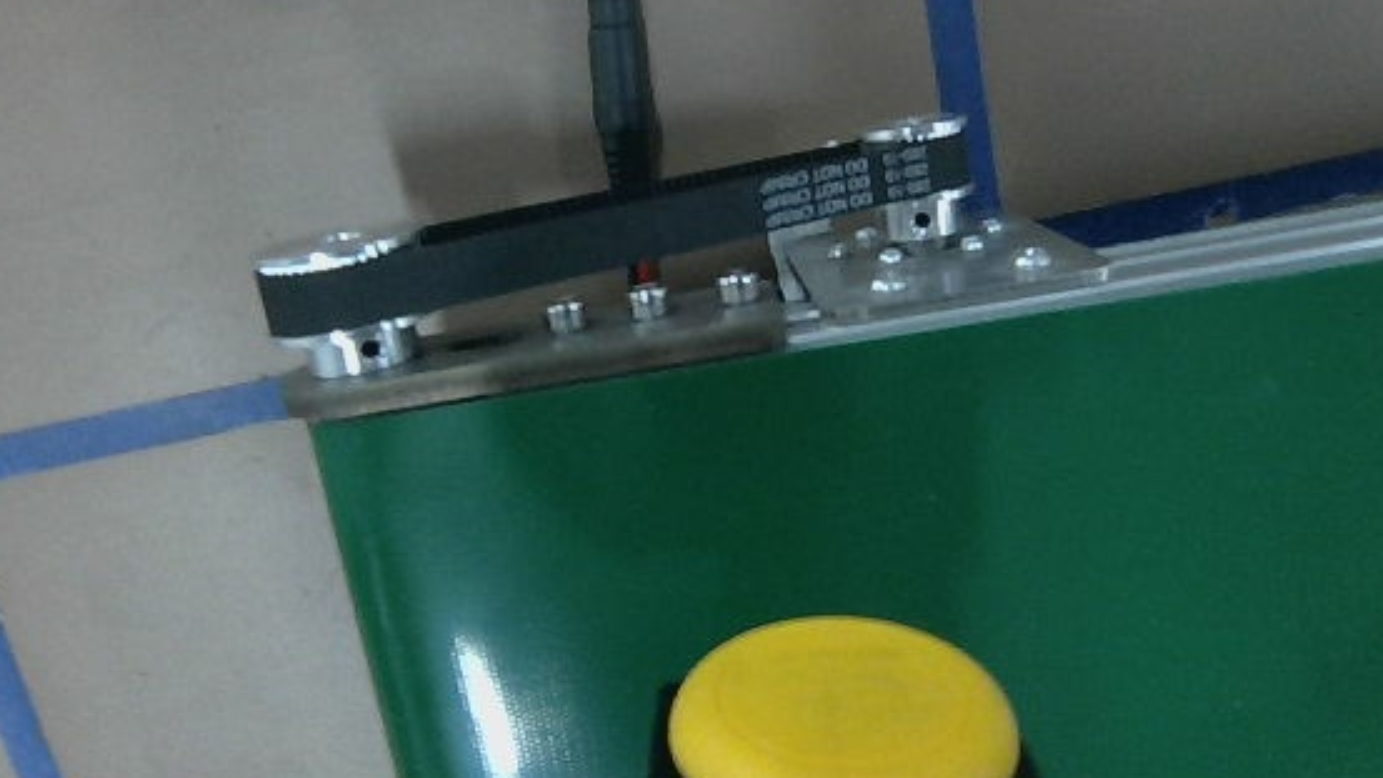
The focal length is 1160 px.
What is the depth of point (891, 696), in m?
0.136
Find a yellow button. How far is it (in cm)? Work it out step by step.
Location: (831, 731)
Edges: (671, 732), (1016, 732)
Size in pixels = 1016 - 671 = 345 px
Actual size ≈ 3.9 cm
Distance = focal length · actual size / size in pixels = 1160 · 3.9 / 345 = 13.1 cm
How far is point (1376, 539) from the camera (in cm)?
17.8
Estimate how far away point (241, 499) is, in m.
0.232
